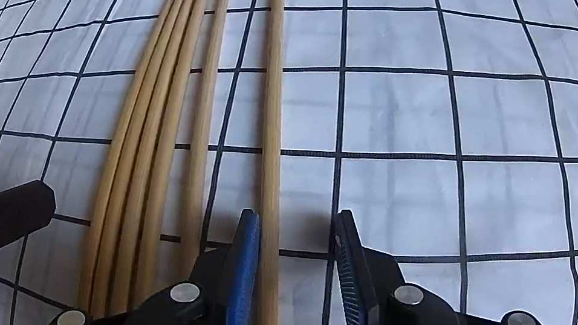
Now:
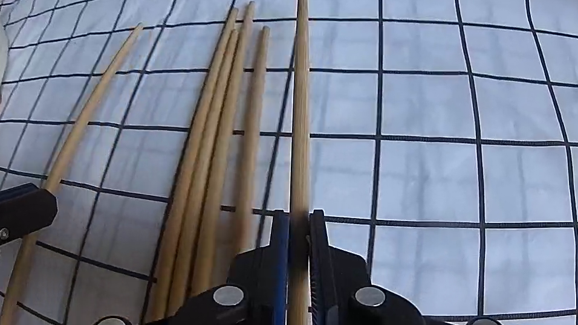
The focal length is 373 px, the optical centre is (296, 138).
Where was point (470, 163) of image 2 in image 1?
[443, 94]
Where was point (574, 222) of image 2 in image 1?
[559, 157]
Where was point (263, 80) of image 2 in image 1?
[224, 20]
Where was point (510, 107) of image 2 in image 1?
[483, 41]
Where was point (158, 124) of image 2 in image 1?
[117, 68]
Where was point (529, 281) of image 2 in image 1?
[514, 219]
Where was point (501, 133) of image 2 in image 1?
[474, 66]
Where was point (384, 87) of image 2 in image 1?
[349, 23]
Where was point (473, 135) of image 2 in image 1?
[444, 66]
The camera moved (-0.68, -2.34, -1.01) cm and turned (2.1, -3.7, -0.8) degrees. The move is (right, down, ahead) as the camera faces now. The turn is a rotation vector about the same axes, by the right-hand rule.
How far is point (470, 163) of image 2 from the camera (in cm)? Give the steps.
Same point in image 1: (443, 94)
Lens distortion: too large to triangulate
Depth ≈ 15.4 cm
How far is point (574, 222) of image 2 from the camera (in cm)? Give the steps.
Same point in image 1: (559, 157)
Lens distortion: too large to triangulate
Depth ≈ 12.9 cm
